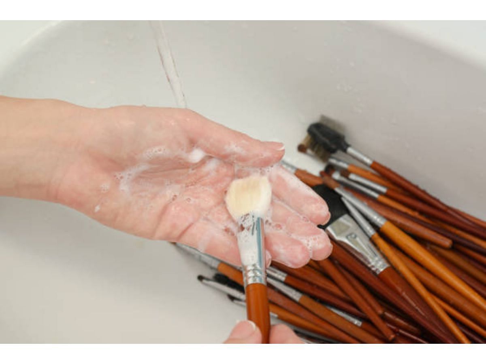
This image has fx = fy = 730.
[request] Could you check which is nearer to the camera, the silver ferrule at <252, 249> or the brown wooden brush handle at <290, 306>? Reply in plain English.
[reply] The closer one is the silver ferrule.
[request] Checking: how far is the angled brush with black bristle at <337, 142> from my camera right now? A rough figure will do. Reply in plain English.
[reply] Around 560 mm.
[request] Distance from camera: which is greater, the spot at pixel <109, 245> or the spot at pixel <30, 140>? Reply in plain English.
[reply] Looks like the spot at pixel <109, 245>.
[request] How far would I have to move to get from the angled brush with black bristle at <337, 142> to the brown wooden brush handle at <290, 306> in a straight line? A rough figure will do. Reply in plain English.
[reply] roughly 135 mm
